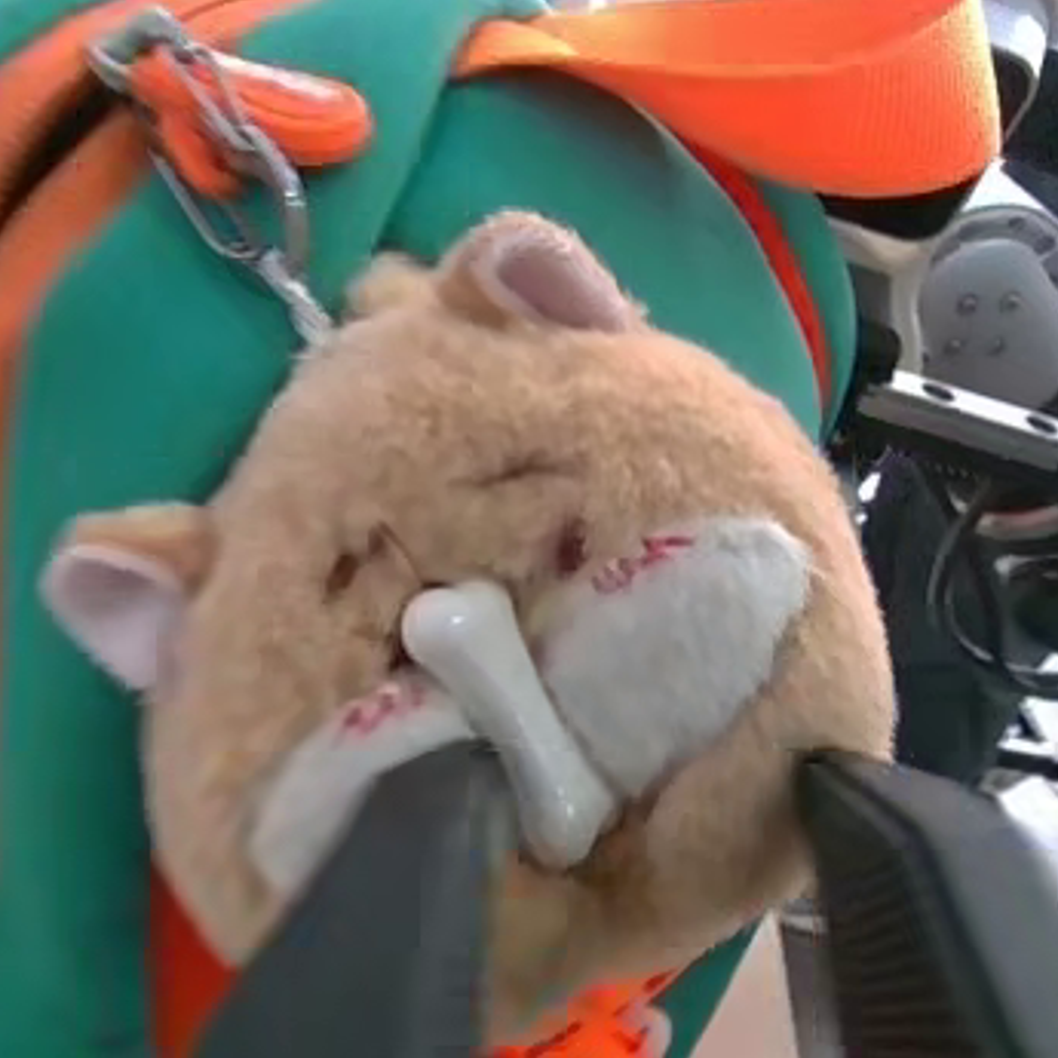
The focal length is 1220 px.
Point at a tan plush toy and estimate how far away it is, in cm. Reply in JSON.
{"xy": [473, 673], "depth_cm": 9.9}
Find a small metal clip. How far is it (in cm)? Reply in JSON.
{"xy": [225, 139], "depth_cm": 12.1}
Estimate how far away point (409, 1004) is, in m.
0.064
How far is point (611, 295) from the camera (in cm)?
10.9
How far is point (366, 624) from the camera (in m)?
0.103
